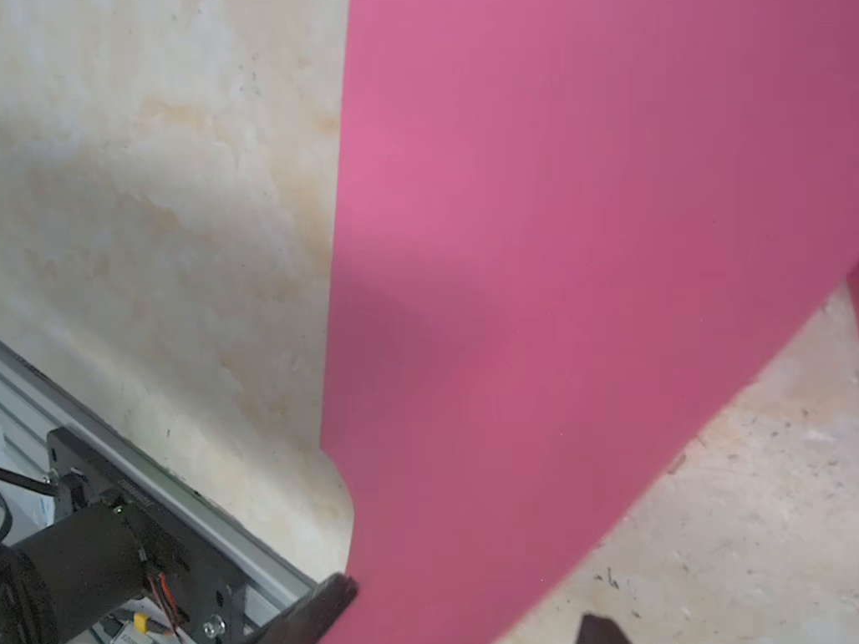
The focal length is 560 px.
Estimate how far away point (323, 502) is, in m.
0.277
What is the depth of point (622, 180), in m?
0.162
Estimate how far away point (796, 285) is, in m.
0.146
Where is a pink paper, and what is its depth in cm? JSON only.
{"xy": [634, 154], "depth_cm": 15.8}
